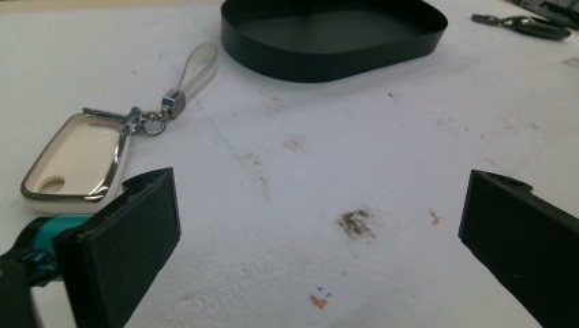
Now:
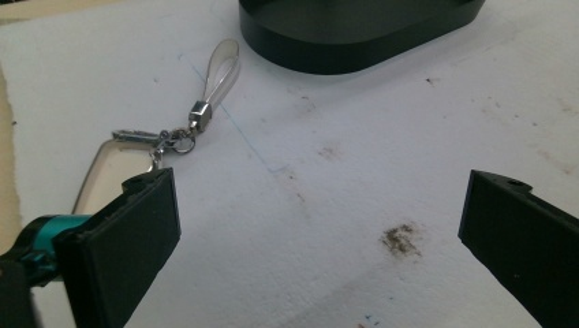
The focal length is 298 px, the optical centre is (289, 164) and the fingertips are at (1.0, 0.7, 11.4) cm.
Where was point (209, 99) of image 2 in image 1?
[184, 88]
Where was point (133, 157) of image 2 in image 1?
[101, 132]
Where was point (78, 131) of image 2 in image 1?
[47, 108]
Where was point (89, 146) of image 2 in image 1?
[57, 120]
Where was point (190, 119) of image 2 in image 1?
[163, 103]
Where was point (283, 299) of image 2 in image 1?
[237, 269]
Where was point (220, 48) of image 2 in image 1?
[198, 50]
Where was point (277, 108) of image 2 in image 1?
[249, 105]
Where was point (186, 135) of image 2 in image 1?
[157, 118]
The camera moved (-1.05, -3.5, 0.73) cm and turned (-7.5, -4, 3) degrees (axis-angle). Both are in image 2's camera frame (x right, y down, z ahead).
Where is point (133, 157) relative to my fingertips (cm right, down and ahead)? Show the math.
Match in image 1: (101, 132)
Lens distortion: small
With the camera's turn undone = (101, 132) rotated by (7.5, 4, -3) degrees = (123, 103)
Parallax in y = 103 − 157 = -54 px
Pixels from centre = 103 − 164 = -61 px
Depth = (focal length × move down − pixels from centre × move ahead) / parallax = (298 × (-3.5) − (-61) × 0.73) / (-54) = (-1043 − (-44.53)) / (-54) = -998.47 / (-54) = 18.5 cm
Right of the camera ≈ -9.9 cm
Down from the camera ≈ -0.4 cm
From the fingertips = (right, down, depth) − fingertips = (-9.9, -0.4, 18.5) − (1.0, 0.7, 11.4) = (-10.9, -1.1, 7.1) cm
Would closing now pinch that exact spot? no
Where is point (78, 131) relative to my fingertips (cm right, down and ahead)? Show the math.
Match in image 1: (47, 108)
Lens distortion: small
With the camera's turn undone = (47, 108) rotated by (7.5, 4, -3) degrees = (70, 83)
Parallax in y = 83 − 131 = -48 px
Pixels from centre = 83 − 164 = -81 px
Depth = (focal length × move down − pixels from centre × move ahead) / parallax = (298 × (-3.5) − (-81) × 0.73) / (-48) = (-1043 − (-59.13)) / (-48) = -983.87 / (-48) = 20.5 cm
Right of the camera ≈ -14.8 cm
Down from the camera ≈ -2.2 cm
From the fingertips = (right, down, depth) − fingertips = (-14.8, -2.2, 20.5) − (1.0, 0.7, 11.4) = (-15.8, -2.9, 9.1) cm
Would closing now pinch that exact spot? no
